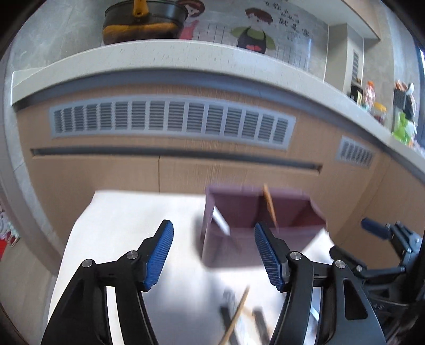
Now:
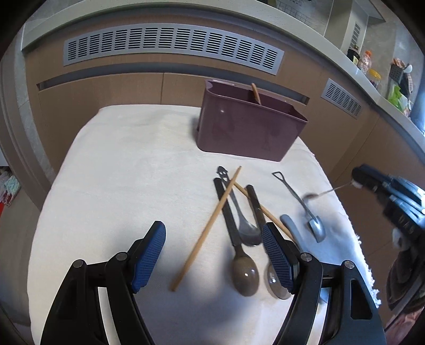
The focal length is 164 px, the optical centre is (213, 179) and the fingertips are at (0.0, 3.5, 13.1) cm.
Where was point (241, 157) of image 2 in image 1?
[250, 271]
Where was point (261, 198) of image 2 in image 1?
[269, 319]
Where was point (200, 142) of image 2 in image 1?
[204, 259]
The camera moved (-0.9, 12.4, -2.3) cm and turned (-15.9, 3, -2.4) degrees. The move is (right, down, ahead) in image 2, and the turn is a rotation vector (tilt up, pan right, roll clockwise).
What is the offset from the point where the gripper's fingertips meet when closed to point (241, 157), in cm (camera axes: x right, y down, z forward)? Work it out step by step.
Same point in image 1: (250, 271)
Lens distortion: too large to triangulate
Depth ≈ 29.5 cm
Right of the camera ≈ 5.2 cm
Down from the camera ≈ -4.1 cm
From the fingertips = (right, down, depth) - fingertips = (5.2, -4.1, 29.5) - (0.0, 3.5, 13.1) = (5.2, -7.6, 16.4) cm
Is that point where the fingertips would close? no
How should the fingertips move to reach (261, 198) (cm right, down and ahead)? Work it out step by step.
Same point in image 1: (269, 319)
Lens distortion: too large to triangulate
Depth ≈ 23.8 cm
Right of the camera ≈ 7.2 cm
Down from the camera ≈ 2.8 cm
From the fingertips = (right, down, depth) - fingertips = (7.2, 2.8, 23.8) - (0.0, 3.5, 13.1) = (7.2, -0.7, 10.7) cm
Is that point where the fingertips would close? no
